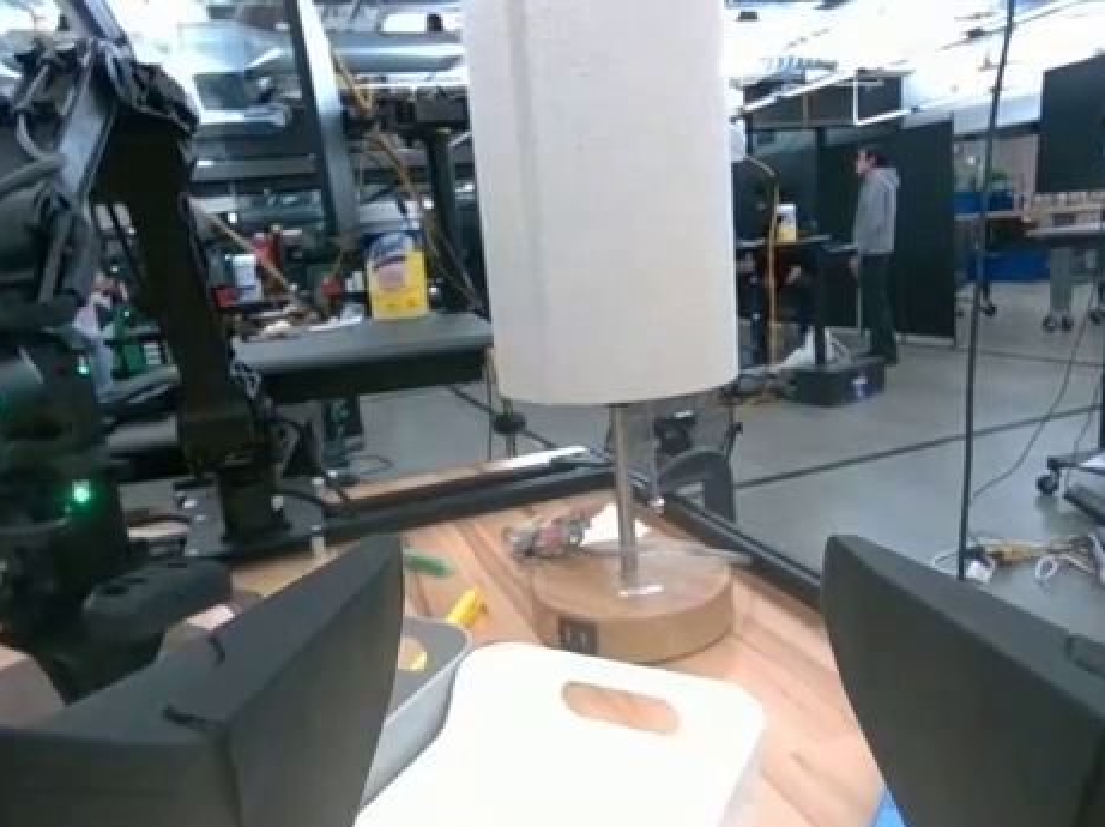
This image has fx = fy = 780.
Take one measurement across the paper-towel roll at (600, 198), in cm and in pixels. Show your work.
Actual size ≈ 14.1 cm
Edges: (479, 205), (730, 192)
Size in pixels = √((730 - 479)² + (205 - 192)²) = 251 px
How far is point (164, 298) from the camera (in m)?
0.624
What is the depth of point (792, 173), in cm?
499.0
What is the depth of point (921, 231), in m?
4.541
